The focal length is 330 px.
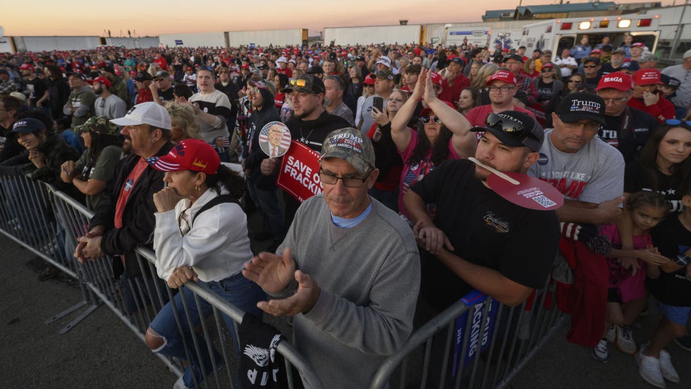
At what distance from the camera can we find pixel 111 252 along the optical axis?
8.66 ft

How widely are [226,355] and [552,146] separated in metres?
3.00

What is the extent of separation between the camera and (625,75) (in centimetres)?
360

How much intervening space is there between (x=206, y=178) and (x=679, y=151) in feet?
14.1

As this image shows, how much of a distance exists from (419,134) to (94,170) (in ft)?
11.3

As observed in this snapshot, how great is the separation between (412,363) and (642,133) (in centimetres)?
381

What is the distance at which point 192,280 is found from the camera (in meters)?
2.22

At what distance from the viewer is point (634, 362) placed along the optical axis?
3.28 m

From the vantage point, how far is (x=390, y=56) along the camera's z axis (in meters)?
19.1

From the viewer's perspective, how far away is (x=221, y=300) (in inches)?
77.1

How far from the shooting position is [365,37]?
46.3m

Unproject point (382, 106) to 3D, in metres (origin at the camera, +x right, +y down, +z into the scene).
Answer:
(0.59, -1.40, 5.23)

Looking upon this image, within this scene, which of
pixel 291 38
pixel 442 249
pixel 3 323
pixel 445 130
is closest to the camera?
pixel 442 249

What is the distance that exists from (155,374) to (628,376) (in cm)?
455

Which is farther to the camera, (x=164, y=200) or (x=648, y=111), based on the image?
(x=648, y=111)

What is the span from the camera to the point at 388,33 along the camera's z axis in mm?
44344

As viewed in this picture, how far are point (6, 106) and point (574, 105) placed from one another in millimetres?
7643

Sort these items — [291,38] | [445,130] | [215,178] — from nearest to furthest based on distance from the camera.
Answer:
1. [215,178]
2. [445,130]
3. [291,38]

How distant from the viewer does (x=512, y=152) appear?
204cm

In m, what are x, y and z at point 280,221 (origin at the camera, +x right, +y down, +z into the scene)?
(-1.04, 0.43, 5.25)

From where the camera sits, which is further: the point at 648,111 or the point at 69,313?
the point at 648,111

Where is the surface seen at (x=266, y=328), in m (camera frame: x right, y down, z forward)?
(-0.41, 0.70, 1.72)
